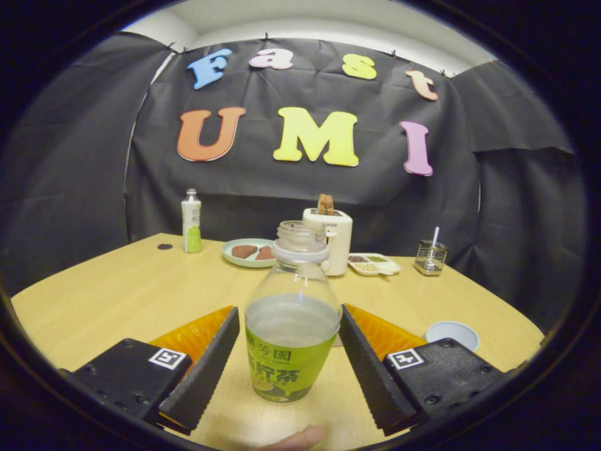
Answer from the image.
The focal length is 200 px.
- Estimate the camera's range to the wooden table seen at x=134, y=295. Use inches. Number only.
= 9.7
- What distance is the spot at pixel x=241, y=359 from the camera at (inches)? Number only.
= 7.0
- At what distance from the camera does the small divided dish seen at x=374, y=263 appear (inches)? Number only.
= 22.1
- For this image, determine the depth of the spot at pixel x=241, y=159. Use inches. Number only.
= 29.3
